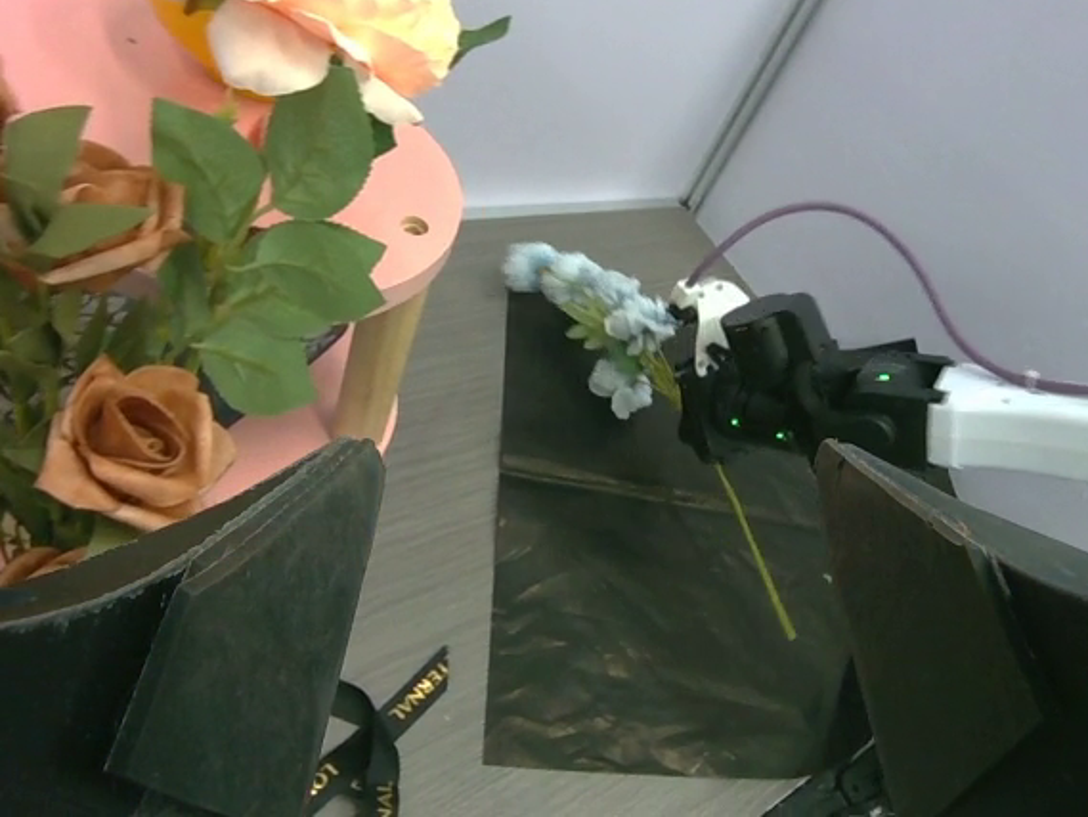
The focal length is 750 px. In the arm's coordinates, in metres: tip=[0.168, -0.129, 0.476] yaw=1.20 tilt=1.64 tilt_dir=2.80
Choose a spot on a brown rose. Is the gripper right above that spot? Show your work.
Brown rose: at (138, 448)
Where the gripper would land: below the image
Offset right in the image ~ -0.102 m
Offset up in the image ~ 0.036 m
Image right, in the arm's axes = (cos(yaw), sin(yaw)) = (cos(1.20), sin(1.20)) = (0.362, 0.932)
Image up, in the arm's axes = (-sin(yaw), cos(yaw)) = (-0.932, 0.362)
Move = offset right * image right + offset up * image up = -0.102 * (0.362, 0.932) + 0.036 * (-0.932, 0.362) = (-0.070, -0.082) m
Target = tip + move = (0.168, -0.129) + (-0.070, -0.082) = (0.098, -0.211) m
Length of the move = sqrt((-0.070)**2 + (-0.082)**2) = 0.108 m
Lined up (within 0.02 m)? 0.108 >= 0.02, so no
